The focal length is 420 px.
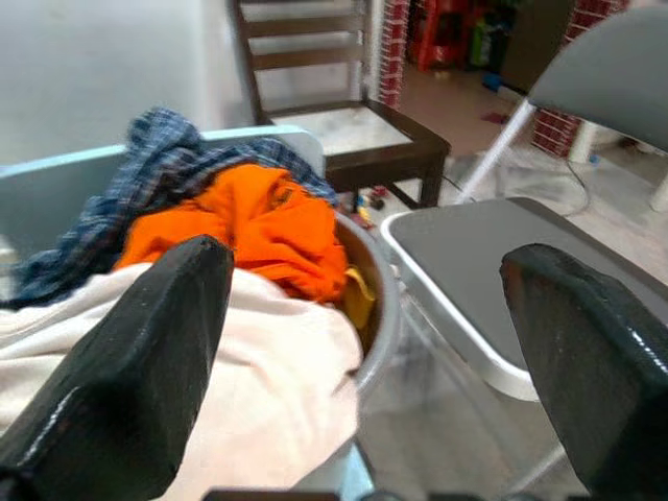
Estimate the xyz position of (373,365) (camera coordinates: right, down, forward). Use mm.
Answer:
(29, 90, 314)

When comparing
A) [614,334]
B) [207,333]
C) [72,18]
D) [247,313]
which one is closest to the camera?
[614,334]

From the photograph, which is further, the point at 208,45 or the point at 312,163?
the point at 208,45

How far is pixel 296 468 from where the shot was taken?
22.4 centimetres

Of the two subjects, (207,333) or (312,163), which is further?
(312,163)

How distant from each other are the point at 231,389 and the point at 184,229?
14.5 cm

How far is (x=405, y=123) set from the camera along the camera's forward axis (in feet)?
3.424

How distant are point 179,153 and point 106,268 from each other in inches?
4.88

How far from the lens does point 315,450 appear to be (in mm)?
230

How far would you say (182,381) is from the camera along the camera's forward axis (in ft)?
0.243

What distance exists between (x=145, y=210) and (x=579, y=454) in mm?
370

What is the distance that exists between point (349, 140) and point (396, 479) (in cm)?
72.2

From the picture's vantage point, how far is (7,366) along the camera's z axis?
0.731 feet

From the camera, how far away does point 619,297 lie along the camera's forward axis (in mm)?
71

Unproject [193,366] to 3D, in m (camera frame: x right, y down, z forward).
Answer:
(-0.027, 0.023, 0.080)

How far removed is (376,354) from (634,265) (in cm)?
60.7

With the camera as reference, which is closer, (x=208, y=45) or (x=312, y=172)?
(x=312, y=172)

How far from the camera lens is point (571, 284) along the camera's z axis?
0.076 metres

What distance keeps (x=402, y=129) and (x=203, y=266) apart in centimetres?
99.4

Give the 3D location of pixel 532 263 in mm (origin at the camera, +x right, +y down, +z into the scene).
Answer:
(43, 4, 90)

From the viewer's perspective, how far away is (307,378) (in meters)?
0.242

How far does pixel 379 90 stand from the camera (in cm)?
128.8

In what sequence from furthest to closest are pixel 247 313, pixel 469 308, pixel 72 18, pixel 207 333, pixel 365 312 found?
pixel 72 18
pixel 469 308
pixel 365 312
pixel 247 313
pixel 207 333
